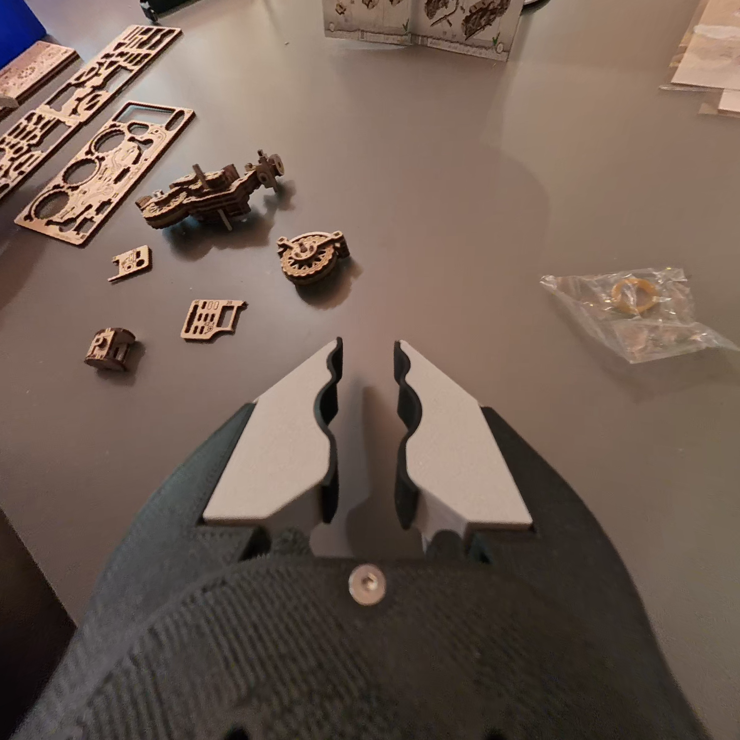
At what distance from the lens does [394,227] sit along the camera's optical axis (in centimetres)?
20.3

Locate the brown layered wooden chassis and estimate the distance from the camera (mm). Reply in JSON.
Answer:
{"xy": [208, 196], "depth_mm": 206}

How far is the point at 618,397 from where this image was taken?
0.472ft

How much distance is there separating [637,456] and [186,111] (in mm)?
430

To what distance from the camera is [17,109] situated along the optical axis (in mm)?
359

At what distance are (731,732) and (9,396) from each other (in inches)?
15.12

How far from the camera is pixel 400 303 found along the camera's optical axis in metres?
0.182

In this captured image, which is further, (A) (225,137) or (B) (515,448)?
(A) (225,137)

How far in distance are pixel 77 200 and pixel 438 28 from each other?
1.107ft

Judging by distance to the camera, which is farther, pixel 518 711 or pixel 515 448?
pixel 515 448

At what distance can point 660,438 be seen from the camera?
0.135 metres

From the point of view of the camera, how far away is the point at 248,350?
188mm

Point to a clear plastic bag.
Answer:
(636, 312)

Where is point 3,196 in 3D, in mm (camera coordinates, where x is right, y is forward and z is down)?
(-343, 290, -162)

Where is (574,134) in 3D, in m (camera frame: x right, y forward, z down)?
(0.136, 0.206, -0.156)

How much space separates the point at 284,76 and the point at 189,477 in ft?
1.228

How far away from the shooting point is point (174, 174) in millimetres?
265

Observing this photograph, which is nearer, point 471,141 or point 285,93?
point 471,141

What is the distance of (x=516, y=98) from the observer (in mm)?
228
